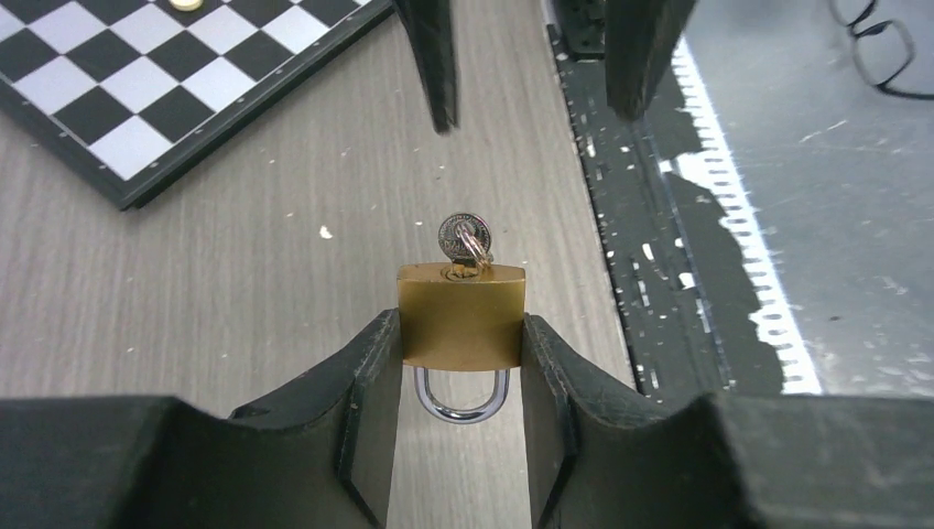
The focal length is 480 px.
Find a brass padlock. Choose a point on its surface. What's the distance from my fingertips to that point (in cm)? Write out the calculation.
Where the fingertips would meet: pixel (456, 324), depth ≈ 14.9 cm
Brass padlock: pixel (462, 294), depth ≈ 13.2 cm
Ahead = object depth - fingertip depth = 13.2 - 14.9 = -1.7 cm
Right of the fingertips ≈ 0.2 cm
Down from the fingertips ≈ -1.0 cm
Total distance = √(ahead² + right² + down²) = √((-1.7)² + 0.2² + (-1.0)²) = 2.0 cm
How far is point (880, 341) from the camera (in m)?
0.339
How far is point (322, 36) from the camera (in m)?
0.356
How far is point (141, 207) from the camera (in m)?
0.308
